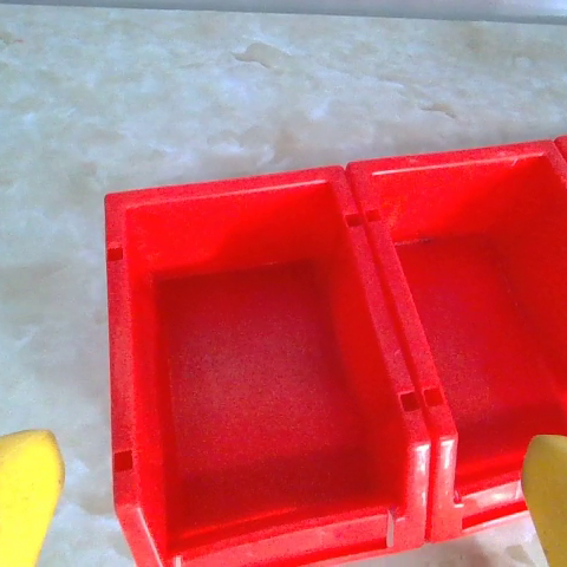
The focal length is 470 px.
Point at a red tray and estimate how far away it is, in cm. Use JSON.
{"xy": [345, 347], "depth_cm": 25.9}
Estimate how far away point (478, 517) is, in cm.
20.9
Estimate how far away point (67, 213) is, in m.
0.310
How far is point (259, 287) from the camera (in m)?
0.290
